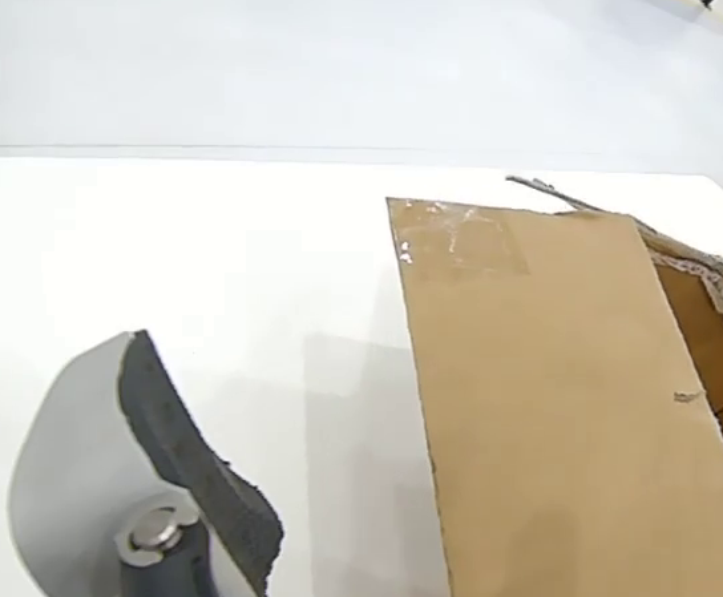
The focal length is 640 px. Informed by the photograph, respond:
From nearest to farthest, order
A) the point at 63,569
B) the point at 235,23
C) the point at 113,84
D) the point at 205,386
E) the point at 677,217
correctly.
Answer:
the point at 63,569 < the point at 205,386 < the point at 677,217 < the point at 113,84 < the point at 235,23

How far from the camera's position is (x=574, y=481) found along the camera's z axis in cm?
17.1

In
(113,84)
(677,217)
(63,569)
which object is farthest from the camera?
(113,84)

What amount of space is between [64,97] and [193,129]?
0.224 m

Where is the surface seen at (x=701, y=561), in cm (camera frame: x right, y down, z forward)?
(9.5, 7.5, 16.1)

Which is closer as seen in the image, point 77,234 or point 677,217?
point 77,234

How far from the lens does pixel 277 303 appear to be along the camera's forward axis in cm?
37.7

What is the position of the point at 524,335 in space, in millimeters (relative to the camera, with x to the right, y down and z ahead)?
(51, 12, 199)

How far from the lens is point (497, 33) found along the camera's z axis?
244.5 centimetres

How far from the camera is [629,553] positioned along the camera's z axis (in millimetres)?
161

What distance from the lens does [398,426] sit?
14.24 inches

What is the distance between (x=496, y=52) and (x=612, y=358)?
2378 mm

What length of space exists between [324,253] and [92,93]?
3.601ft

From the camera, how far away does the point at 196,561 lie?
82 millimetres

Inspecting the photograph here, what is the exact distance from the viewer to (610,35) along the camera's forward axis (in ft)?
10.231

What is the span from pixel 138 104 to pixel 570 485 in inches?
54.11

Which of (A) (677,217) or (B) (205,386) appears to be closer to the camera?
(B) (205,386)

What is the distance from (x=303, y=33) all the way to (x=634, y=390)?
1.787m

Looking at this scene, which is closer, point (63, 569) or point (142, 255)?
point (63, 569)

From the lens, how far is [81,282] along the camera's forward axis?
0.335 meters

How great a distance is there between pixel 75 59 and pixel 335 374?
4.083 feet

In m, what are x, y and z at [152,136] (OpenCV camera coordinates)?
(-0.390, -0.307, 1.355)

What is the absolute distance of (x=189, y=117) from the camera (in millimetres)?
1432
